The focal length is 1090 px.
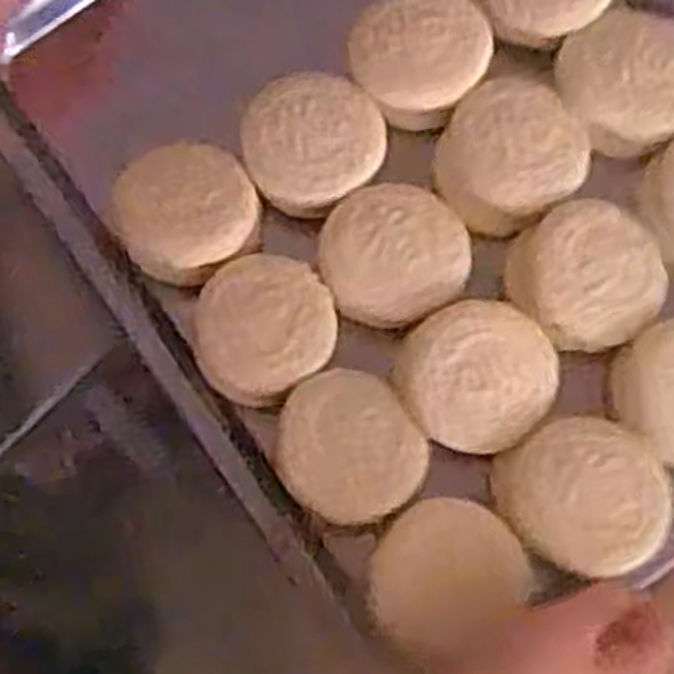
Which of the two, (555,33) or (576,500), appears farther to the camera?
(555,33)

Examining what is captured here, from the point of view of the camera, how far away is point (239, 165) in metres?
0.550

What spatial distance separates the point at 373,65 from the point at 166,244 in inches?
5.42

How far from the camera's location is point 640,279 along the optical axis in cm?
52.3

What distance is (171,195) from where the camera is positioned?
54.2 cm

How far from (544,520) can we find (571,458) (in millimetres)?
31

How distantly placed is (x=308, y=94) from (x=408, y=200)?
0.078 meters

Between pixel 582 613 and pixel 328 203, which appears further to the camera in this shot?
pixel 328 203

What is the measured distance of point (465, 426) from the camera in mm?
517

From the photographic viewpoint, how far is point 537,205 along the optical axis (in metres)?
0.548

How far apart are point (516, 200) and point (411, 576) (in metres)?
0.191

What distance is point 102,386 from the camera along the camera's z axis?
1.985 ft

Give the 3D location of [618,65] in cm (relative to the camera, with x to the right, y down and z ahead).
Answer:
(13.9, -13.4, 55.0)

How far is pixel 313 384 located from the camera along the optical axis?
0.520 metres

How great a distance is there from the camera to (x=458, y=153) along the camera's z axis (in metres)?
0.563

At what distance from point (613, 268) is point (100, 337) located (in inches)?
10.90

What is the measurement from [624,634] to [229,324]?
0.227m

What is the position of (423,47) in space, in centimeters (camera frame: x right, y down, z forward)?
(4.3, -14.5, 55.2)

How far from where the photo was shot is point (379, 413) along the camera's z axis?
20.56 inches

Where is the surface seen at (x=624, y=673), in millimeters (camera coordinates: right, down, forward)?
(120, 141, 468)
